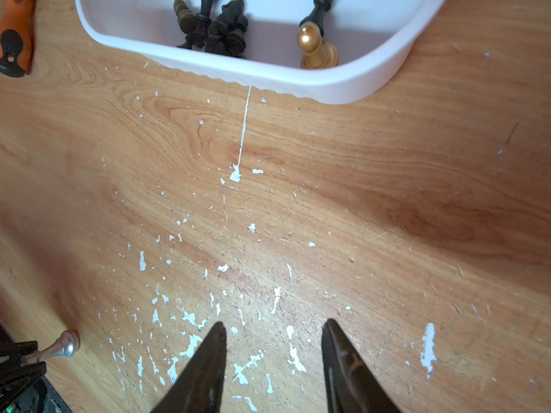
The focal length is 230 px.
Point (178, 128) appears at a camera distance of 9 inches.
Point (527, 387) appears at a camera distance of 5 inches.
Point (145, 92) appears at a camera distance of 9 inches.
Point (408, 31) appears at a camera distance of 3 inches.
